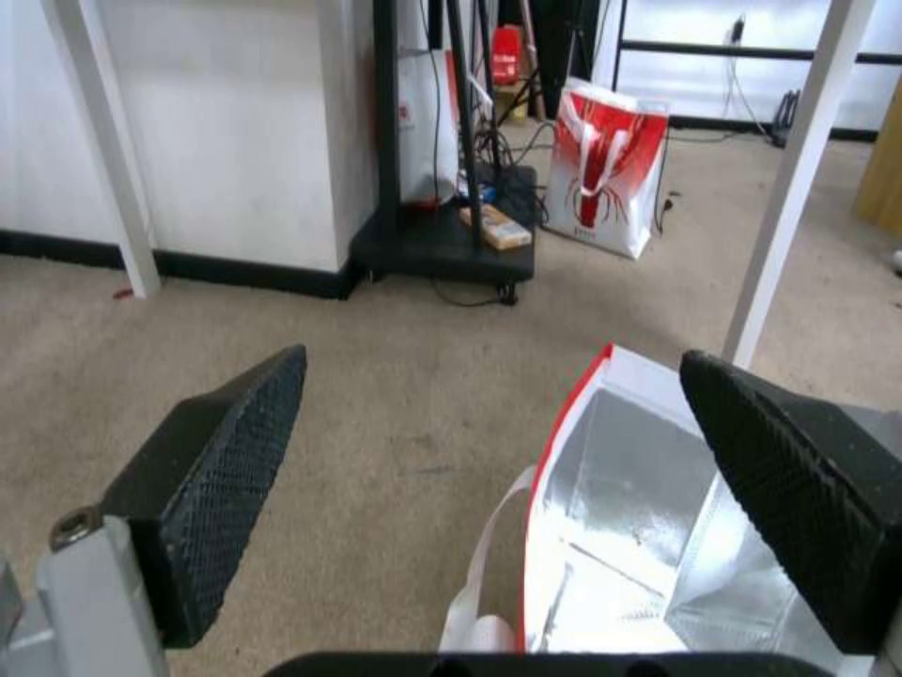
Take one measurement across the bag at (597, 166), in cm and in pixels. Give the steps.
True span ≈ 27.5 cm
Edges: (552, 160), (657, 176)
Apparent span = sqrt((657 - 552)^2 + (176 - 160)^2) = 106 px
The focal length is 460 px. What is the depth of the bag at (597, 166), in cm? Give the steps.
Depth = focal length * true span / apparent span = 460 * 27.5 / 106 = 119.3 cm
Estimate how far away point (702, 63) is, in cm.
247.0
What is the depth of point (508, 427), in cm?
72.5
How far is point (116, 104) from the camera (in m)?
0.901
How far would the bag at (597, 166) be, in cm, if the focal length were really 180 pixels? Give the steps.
Depth = focal length * true span / apparent span = 180 * 27.5 / 106 = 46.7 cm
